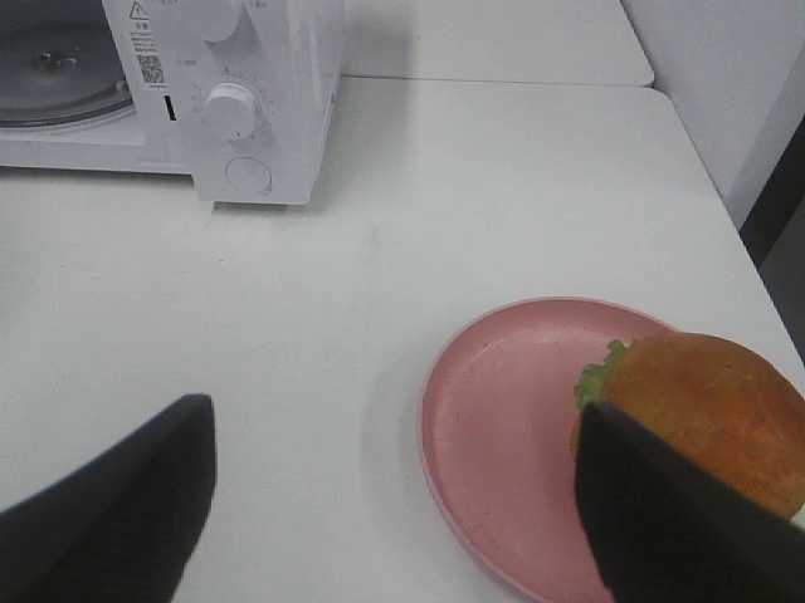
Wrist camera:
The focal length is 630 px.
Input: What side-to-side motion aligns the claw with the pink plate at column 503, row 429 in mm? Answer in a sentence.
Output: My estimate is 65 millimeters to the right.
Input: how much do we shift the wrist sideways to center the fingers on the burger at column 698, row 416
Give it in mm. Tell me briefly.
Output: 125 millimeters to the right, approximately.
Input: How far forward of the tool tip is the pink plate at column 503, row 429, along the tool axis in mm? Tell me briefly.
Output: About 220 millimeters.
